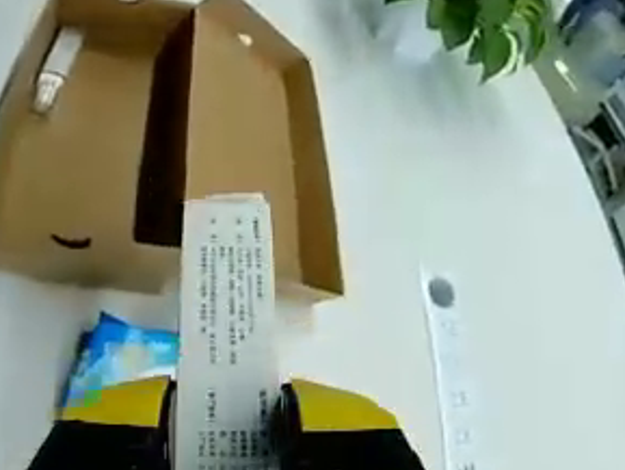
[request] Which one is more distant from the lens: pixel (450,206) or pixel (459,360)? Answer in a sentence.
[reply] From the camera's viewpoint, the farther of pixel (450,206) and pixel (459,360) is pixel (450,206).
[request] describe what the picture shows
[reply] A gripper with yellow and black fingers holds a white box with dark printed text over a white table, with an open cardboard box, a blue packet, a white strip with a grey dot and some green leaves around it.
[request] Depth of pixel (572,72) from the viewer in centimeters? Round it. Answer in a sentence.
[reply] The range from the camera to pixel (572,72) is 387 centimetres.
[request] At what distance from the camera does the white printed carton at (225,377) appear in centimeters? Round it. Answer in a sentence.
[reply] Relative to the camera, the white printed carton at (225,377) sits at a depth of 11 centimetres.
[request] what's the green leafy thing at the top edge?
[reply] a plant
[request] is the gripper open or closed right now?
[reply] closed on an object
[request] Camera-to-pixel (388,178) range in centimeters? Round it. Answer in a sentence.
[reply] Pixel (388,178) has a depth from the camera of 58 centimetres.
